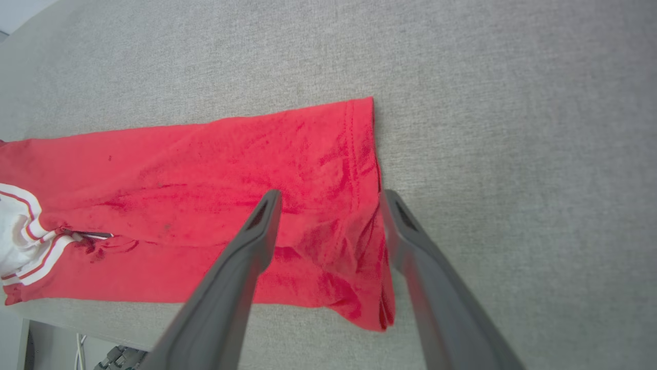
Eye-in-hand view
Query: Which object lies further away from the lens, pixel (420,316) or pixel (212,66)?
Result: Pixel (212,66).
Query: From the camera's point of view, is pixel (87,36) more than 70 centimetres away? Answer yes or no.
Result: No.
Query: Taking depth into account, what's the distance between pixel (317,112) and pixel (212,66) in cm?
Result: 11.5 centimetres.
